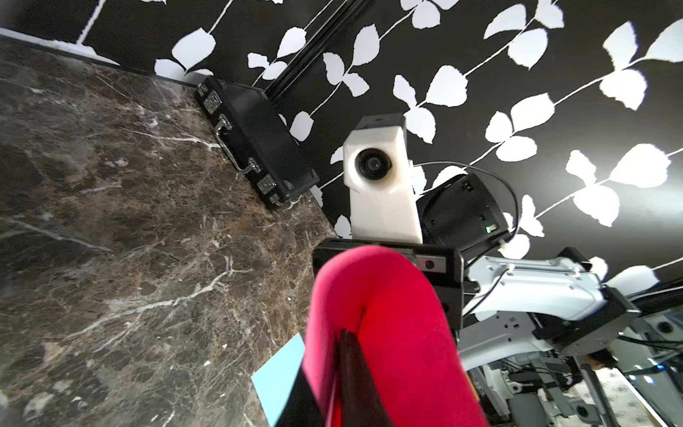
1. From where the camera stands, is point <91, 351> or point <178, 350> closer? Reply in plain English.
I'd say point <91, 351>.
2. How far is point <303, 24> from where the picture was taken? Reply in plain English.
It's about 63.3 cm away.
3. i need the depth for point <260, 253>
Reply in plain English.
Its depth is about 45.4 cm.
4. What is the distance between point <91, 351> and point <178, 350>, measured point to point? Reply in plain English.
I'd say 7.7 cm.
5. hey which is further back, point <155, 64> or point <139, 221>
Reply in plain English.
I'd go with point <155, 64>.
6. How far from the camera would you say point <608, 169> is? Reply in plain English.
About 56.5 cm from the camera.
